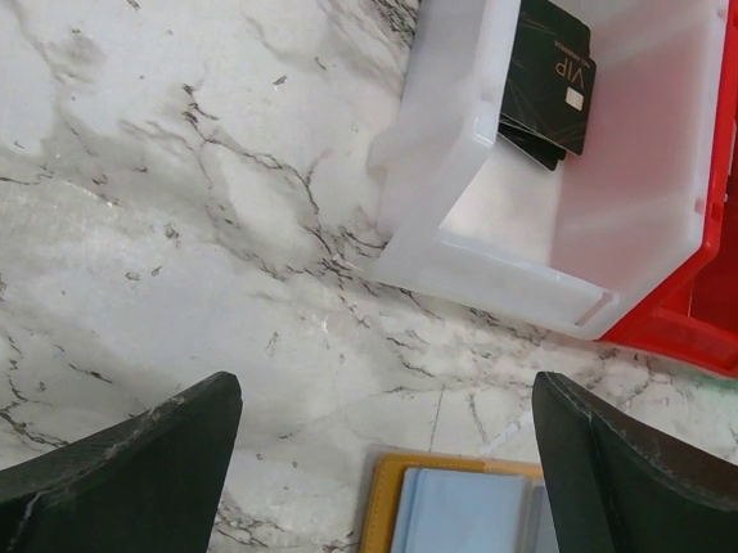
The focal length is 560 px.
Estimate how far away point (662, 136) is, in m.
0.245
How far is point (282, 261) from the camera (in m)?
0.219
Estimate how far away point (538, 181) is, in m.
0.286
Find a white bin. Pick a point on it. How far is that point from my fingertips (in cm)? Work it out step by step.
Where the fingertips would meet: at (388, 386), depth ≈ 14.9 cm
White bin: at (540, 244), depth ≈ 28.7 cm
Ahead = object depth - fingertip depth = 28.7 - 14.9 = 13.8 cm
Right of the fingertips ≈ 7.2 cm
Down from the fingertips ≈ -5.5 cm
Straight-line distance = sqrt(ahead^2 + right^2 + down^2) = sqrt(13.8^2 + 7.2^2 + (-5.5)^2) = 16.5 cm
